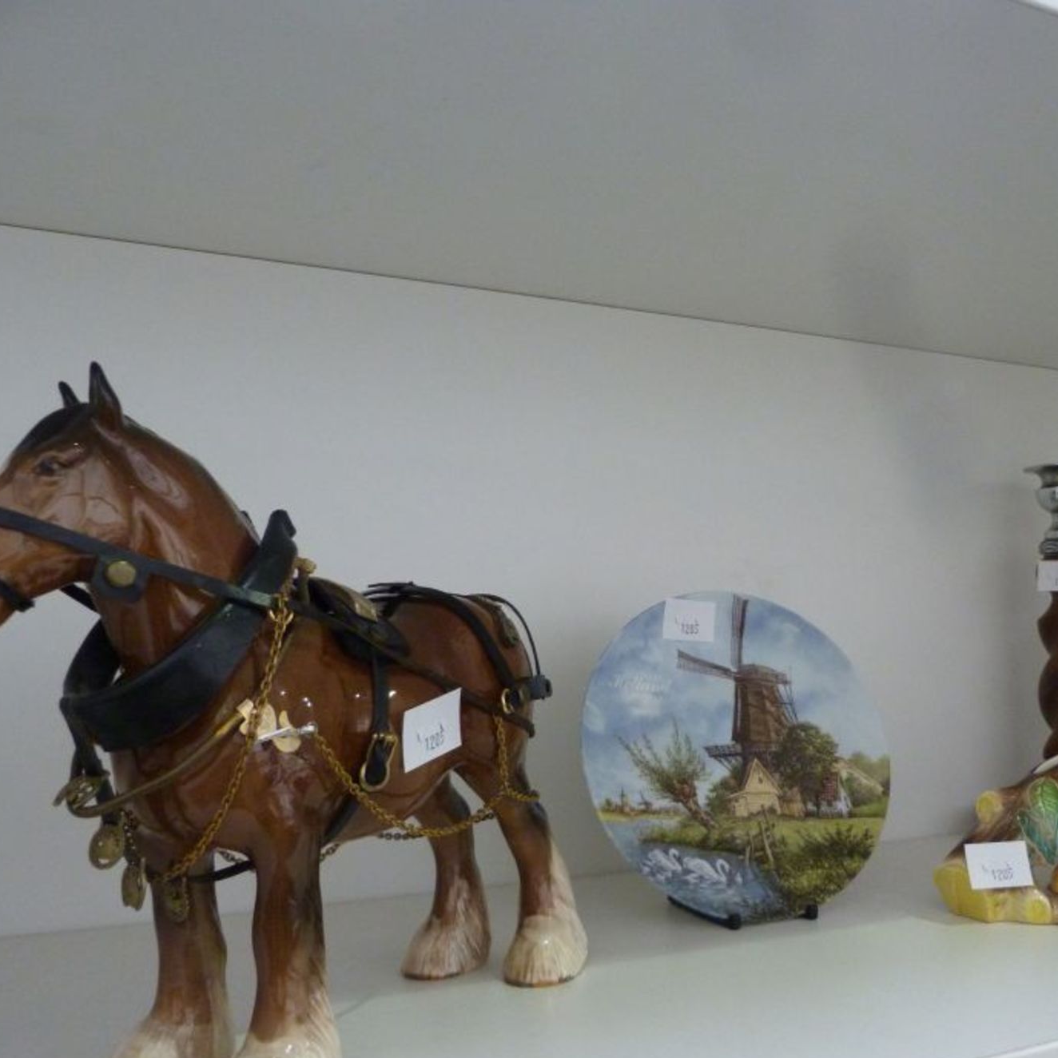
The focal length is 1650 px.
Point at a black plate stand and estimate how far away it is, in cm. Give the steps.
Position in the image: (737, 918)
Endpoints: (668, 900), (820, 916)
Span in pixels = sqrt((820 - 668)^2 + (916 - 900)^2) = 153 px
Actual span ≈ 8.9 cm
Depth = focal length * actual span / span in pixels = 1650 * 8.9 / 153 = 96.0 cm
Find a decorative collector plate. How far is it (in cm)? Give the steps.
Position in the image: (735, 757)
Endpoints: (646, 612), (821, 900)
Span in pixels = sqrt((821 - 646)^2 + (900 - 612)^2) = 337 px
Actual span ≈ 20.2 cm
Depth = focal length * actual span / span in pixels = 1650 * 20.2 / 337 = 98.9 cm
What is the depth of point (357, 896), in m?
1.016
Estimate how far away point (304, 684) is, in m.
0.750
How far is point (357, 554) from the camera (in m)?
1.007
